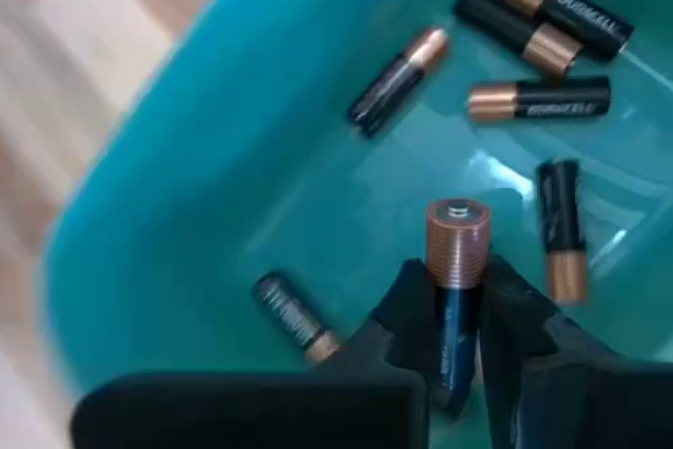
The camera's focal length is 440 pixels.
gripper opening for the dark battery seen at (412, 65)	1.3 centimetres
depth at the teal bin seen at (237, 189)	16.5 centimetres
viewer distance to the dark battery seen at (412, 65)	16.6 centimetres
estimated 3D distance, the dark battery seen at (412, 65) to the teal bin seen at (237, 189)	8.1 centimetres
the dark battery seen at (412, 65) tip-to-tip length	4.7 centimetres
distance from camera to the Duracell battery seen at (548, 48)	15.5 centimetres
